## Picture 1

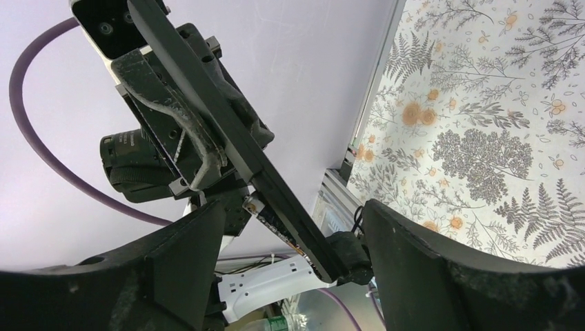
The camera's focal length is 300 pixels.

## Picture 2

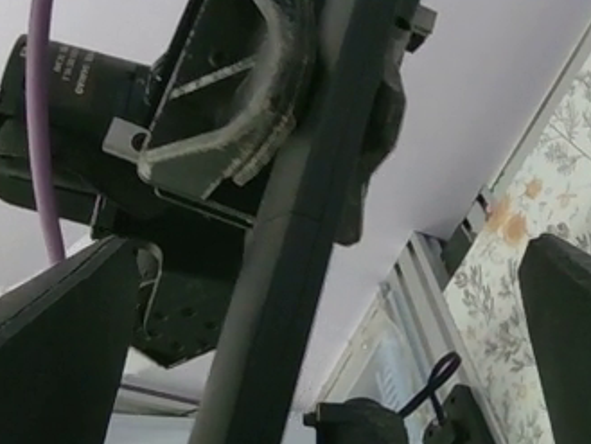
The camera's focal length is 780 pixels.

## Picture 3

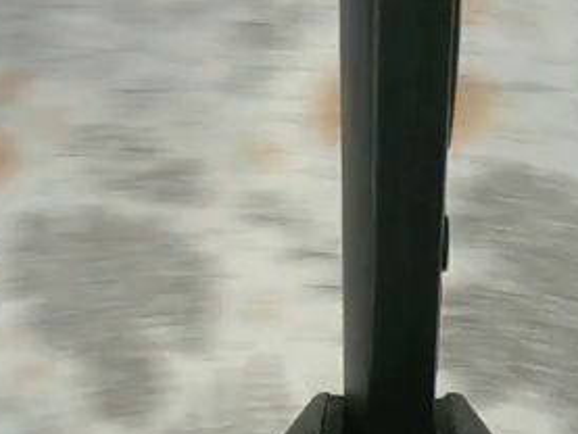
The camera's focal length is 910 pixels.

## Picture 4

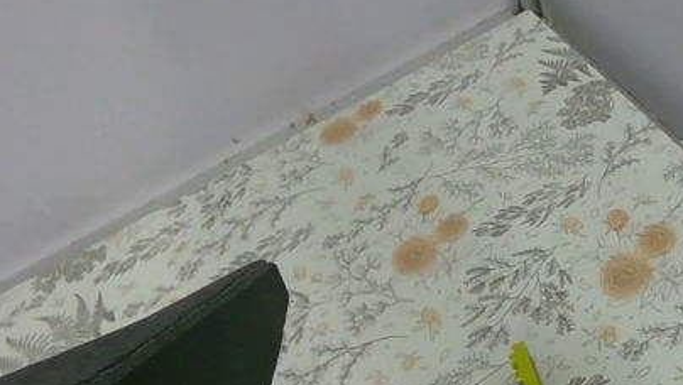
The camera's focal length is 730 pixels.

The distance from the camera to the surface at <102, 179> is 32.2 inches.
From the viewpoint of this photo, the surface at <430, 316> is 22.9 inches away.
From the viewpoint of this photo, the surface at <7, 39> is 27.7 inches away.
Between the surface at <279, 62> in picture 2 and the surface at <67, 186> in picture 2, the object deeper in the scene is the surface at <67, 186> in picture 2.
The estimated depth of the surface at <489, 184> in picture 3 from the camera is 12.9 inches.
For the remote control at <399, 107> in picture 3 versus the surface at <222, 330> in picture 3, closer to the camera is the remote control at <399, 107> in picture 3.
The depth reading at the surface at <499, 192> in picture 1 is 16.2 inches.
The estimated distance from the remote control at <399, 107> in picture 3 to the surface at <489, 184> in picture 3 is 8.9 inches.
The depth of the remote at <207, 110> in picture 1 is 4.8 inches.
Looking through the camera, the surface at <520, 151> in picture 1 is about 15.3 inches away.
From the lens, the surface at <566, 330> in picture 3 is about 11.9 inches away.
